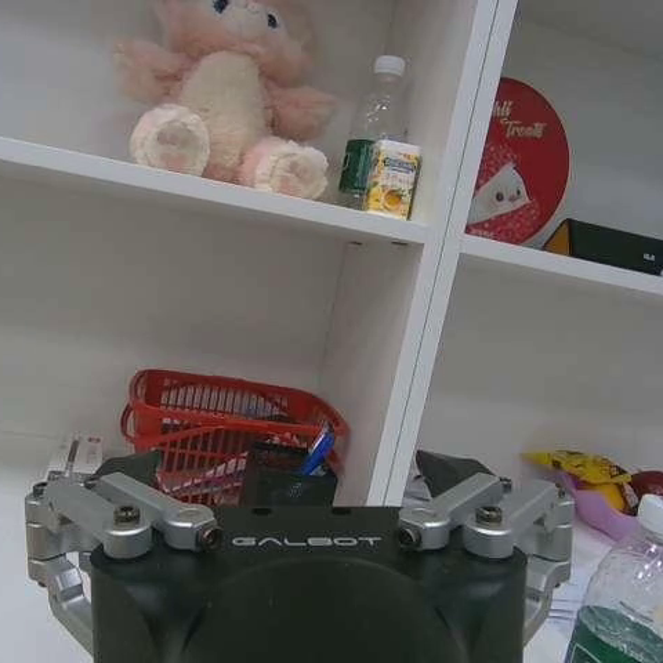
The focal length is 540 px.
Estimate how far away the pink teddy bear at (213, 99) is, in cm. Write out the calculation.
True size ≈ 21.8 cm
Edge pixels: (138, 99), (334, 99)
Apparent size = 334 - 138 = 196 px
Distance = focal length · true size / apparent size = 540 · 21.8 / 196 = 60.1 cm
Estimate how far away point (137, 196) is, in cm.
57.1
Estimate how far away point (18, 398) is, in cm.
70.8
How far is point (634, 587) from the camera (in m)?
0.348
